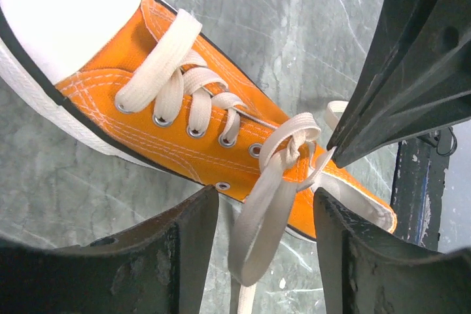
### The shoe at [163, 140] sideways from the fingers: how far, in millimeters?
Estimate: 50 mm to the left.

### Along the approach axis only, how far from the fingertips to the shoe at [163, 140], in millimeters?
14 mm along the approach axis.

